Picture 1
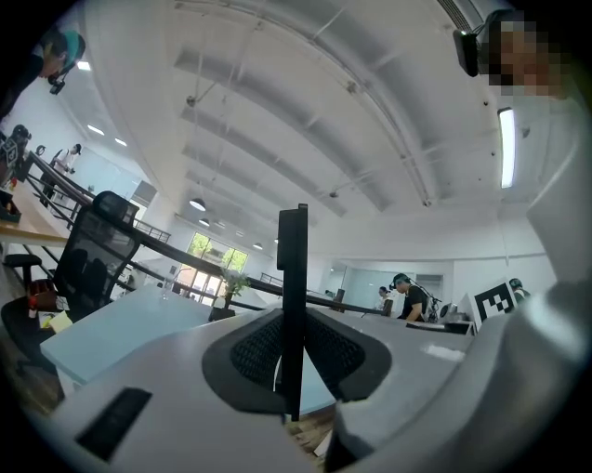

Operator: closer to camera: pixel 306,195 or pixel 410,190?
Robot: Pixel 410,190.
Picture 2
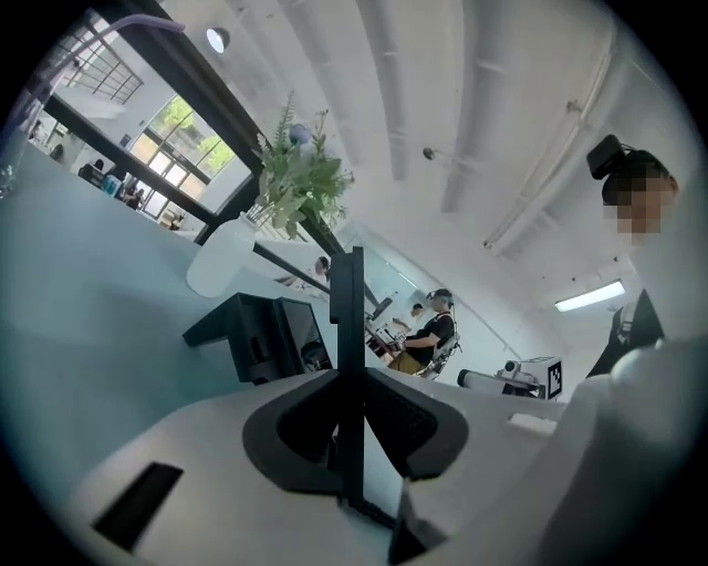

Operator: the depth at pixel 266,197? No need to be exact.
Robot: 0.2 metres.
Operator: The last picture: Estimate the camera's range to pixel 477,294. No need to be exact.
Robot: 2.9 metres.
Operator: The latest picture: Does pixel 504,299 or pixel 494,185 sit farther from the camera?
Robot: Pixel 504,299.
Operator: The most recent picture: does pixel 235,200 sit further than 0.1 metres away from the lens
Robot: Yep.
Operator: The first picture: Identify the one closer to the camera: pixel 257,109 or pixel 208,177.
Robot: Pixel 257,109.
